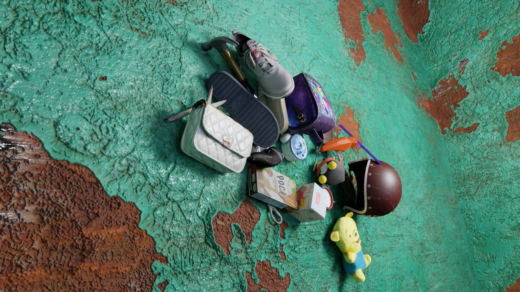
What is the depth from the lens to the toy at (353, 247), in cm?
131.5
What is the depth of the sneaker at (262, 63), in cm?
107.7
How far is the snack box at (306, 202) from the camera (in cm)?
118.5
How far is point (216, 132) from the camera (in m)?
0.919
